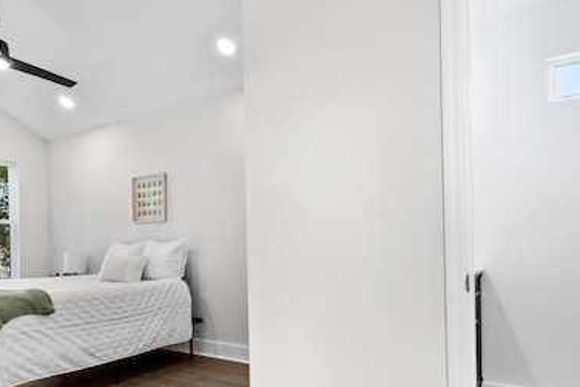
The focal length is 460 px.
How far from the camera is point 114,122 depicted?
5026 mm

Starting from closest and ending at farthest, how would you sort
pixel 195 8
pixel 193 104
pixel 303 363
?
pixel 303 363 < pixel 195 8 < pixel 193 104

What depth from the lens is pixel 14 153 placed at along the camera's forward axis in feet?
17.2

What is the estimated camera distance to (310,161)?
6.00ft

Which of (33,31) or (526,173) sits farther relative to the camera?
(33,31)

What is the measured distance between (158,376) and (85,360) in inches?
26.3

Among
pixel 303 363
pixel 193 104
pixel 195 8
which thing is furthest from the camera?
pixel 193 104

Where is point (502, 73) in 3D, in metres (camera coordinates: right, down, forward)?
(1.30, -0.73, 3.07)

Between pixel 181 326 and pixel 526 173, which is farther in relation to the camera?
pixel 181 326

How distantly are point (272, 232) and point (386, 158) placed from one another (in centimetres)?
55

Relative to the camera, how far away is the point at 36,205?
18.0 feet

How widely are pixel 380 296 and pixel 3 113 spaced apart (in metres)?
5.26

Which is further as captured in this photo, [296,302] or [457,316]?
[296,302]

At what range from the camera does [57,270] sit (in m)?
5.47

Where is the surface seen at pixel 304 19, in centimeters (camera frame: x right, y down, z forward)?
(5, -68, 189)

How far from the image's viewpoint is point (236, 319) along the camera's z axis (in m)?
4.03

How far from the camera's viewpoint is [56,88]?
4.67 meters

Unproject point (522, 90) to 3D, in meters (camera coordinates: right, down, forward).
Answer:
(1.40, -0.61, 3.00)

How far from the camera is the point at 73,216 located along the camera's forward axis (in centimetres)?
535

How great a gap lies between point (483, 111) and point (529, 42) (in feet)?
1.48

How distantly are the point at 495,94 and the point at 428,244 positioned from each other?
189 cm

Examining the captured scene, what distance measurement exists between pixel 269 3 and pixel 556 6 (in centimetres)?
191

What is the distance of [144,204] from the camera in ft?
15.5
